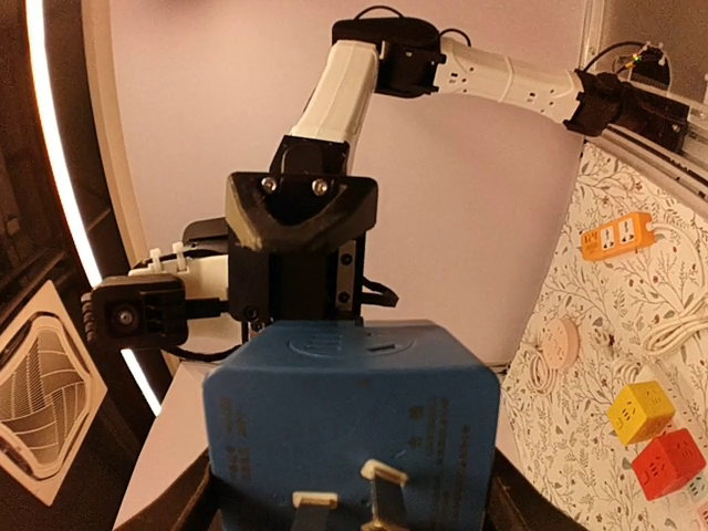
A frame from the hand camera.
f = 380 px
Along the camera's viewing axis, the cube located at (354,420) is 6.7 centimetres out.
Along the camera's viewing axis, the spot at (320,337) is 9.5 centimetres out.
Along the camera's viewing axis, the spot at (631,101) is 39.7 centimetres out.
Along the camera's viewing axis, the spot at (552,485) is 61.5 centimetres out.
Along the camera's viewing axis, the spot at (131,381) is 270.6 centimetres out.
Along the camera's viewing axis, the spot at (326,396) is 6.7 centimetres out.
